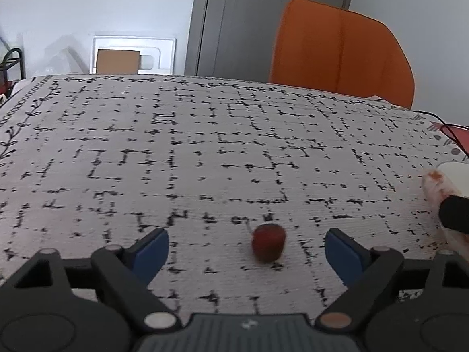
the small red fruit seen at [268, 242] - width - 2.0 centimeters.
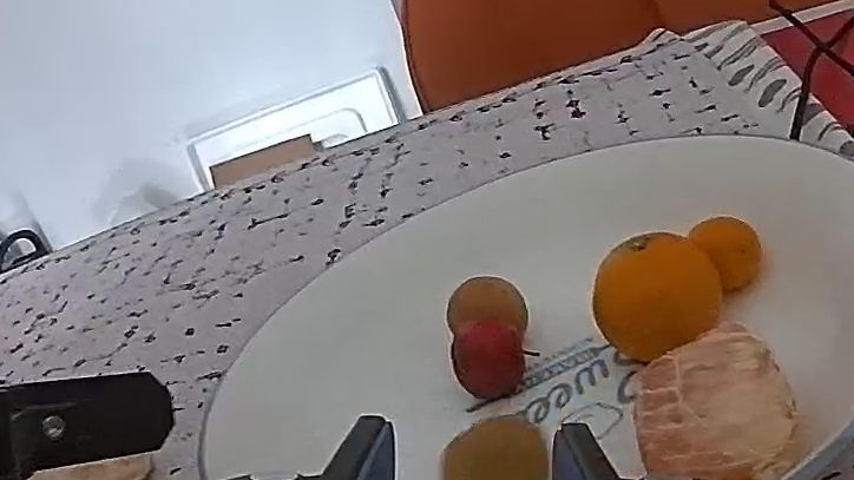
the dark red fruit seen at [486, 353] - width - 2.1 centimeters.
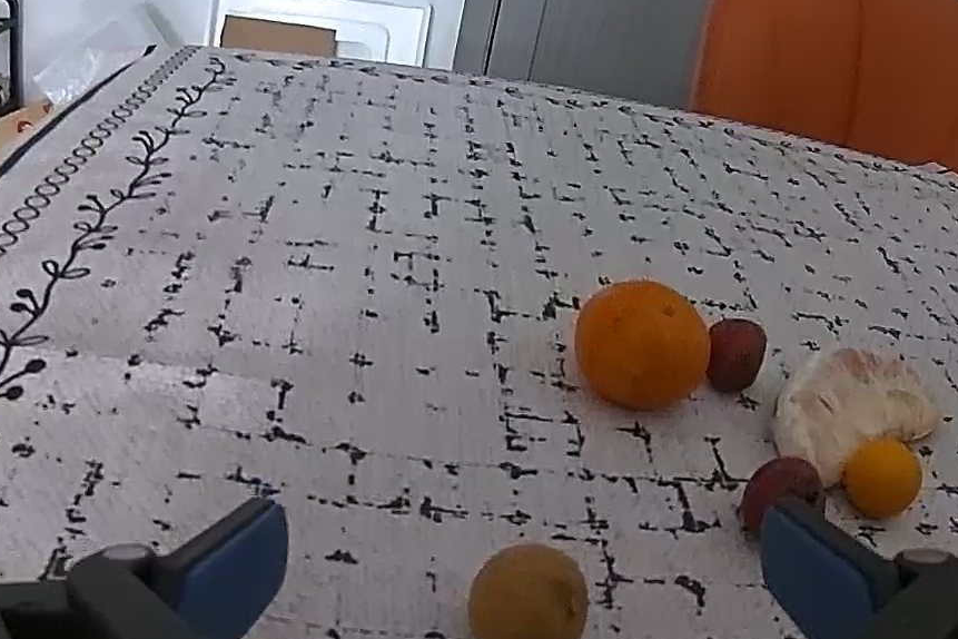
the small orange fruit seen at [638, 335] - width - 4.1 centimeters.
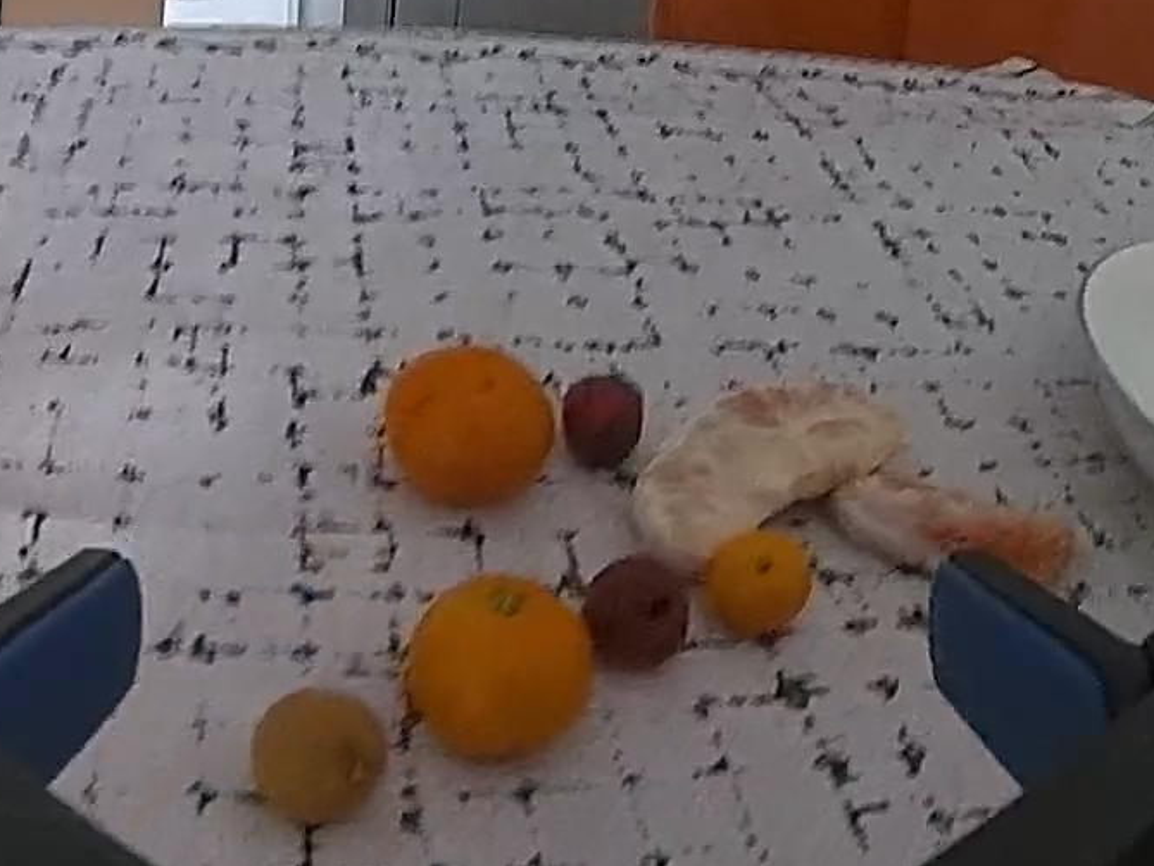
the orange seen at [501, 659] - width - 3.7 centimeters.
